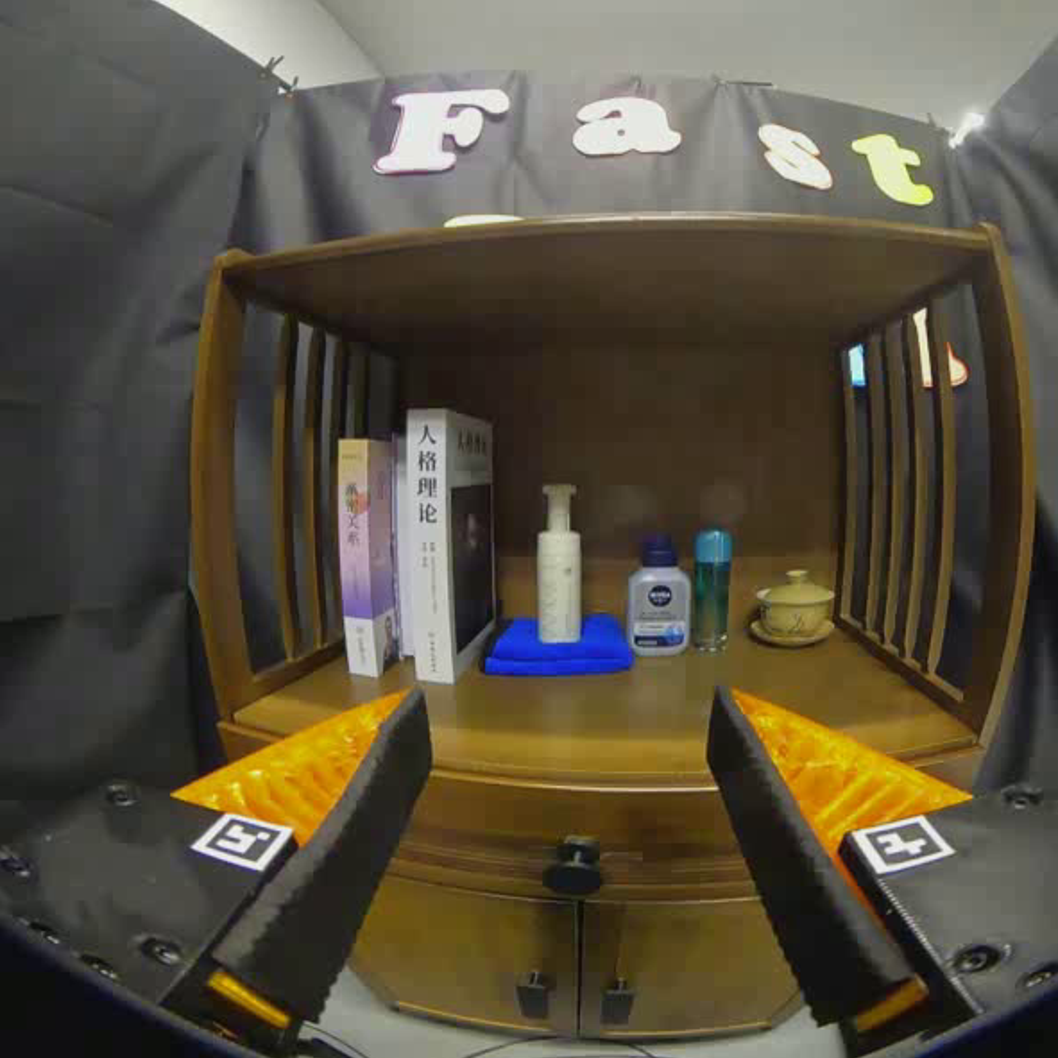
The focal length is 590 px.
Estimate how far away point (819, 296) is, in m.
0.458
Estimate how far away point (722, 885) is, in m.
0.295
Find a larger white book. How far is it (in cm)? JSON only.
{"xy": [448, 439], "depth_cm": 48.8}
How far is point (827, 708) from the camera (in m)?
0.400
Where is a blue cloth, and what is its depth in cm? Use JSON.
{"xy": [598, 654], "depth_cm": 51.3}
